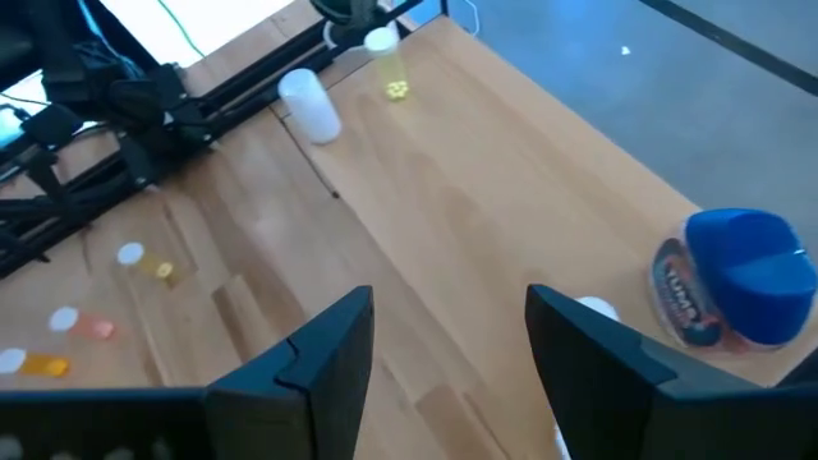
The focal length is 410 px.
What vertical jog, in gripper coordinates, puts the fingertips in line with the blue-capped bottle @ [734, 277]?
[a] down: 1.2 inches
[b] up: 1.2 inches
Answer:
[a]
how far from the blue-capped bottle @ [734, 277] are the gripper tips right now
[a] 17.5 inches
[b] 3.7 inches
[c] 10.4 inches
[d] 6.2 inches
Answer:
[d]
